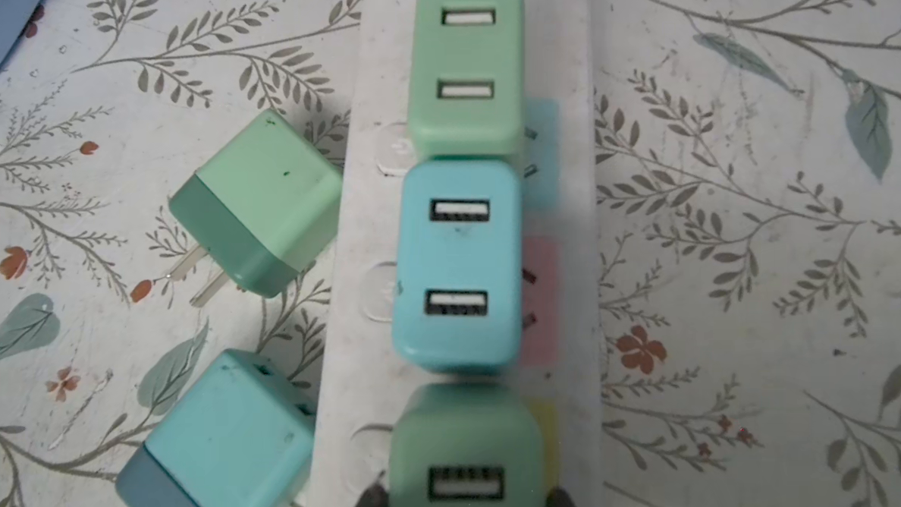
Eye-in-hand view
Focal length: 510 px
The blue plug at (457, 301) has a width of 2.5 cm.
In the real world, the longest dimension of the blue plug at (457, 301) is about 4.1 cm.
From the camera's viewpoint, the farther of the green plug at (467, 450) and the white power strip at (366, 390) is the white power strip.
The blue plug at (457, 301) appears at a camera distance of 10.3 cm.
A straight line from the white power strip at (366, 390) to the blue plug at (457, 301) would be 5.5 cm long.
